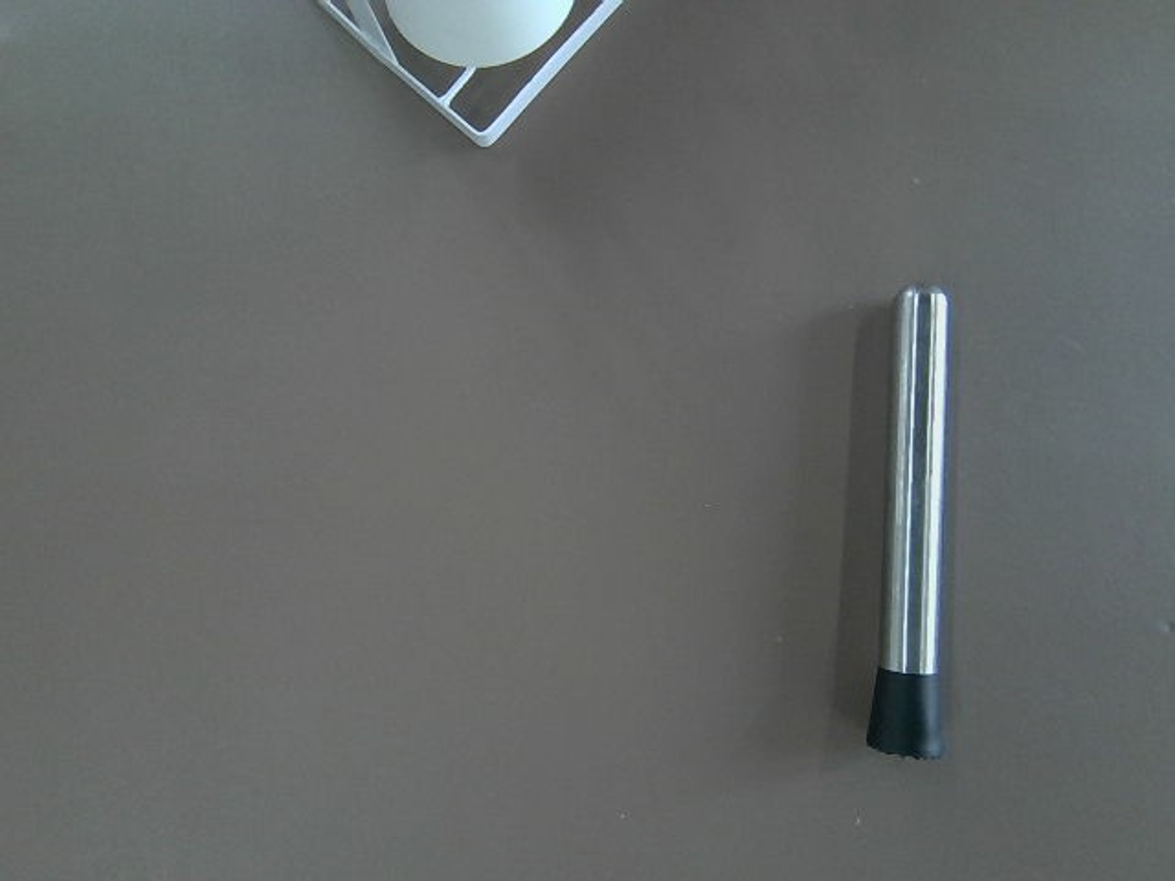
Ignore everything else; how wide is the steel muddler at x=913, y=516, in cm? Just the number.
2.5
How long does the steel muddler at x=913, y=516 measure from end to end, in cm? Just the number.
21.0
